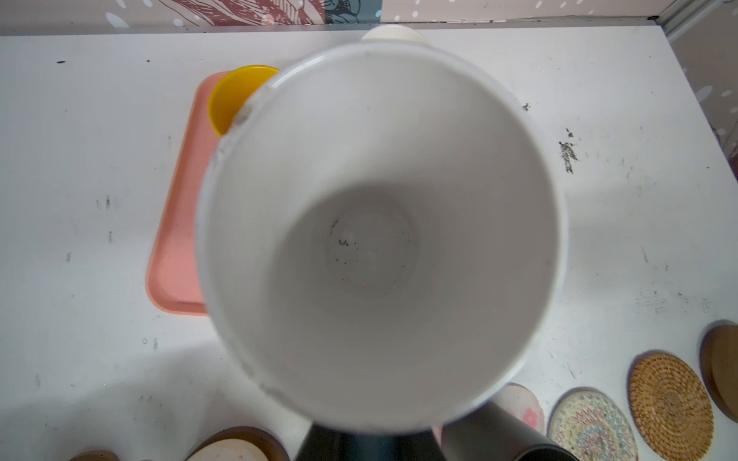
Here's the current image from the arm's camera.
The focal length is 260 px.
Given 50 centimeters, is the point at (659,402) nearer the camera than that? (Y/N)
Y
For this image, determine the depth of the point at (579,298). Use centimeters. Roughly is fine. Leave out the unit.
33
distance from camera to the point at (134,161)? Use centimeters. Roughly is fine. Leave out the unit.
30
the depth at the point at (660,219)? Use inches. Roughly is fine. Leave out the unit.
15
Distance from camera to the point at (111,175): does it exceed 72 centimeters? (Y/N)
N
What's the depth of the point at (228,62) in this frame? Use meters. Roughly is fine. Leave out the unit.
0.34
